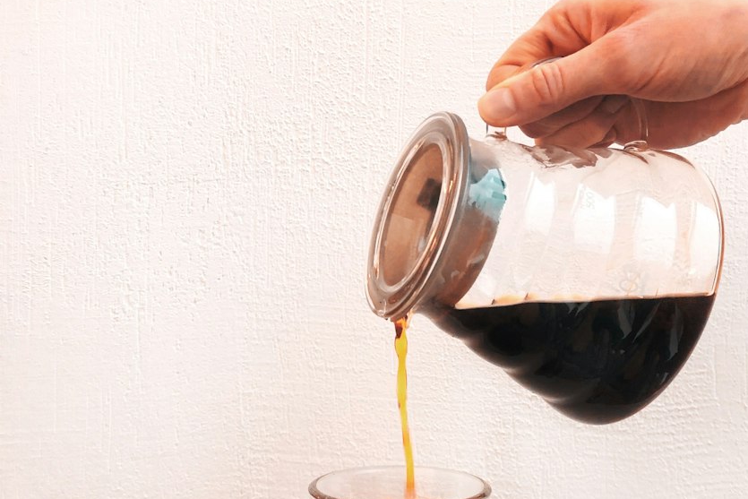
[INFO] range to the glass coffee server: 552 millimetres.
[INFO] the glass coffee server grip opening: 113 millimetres.
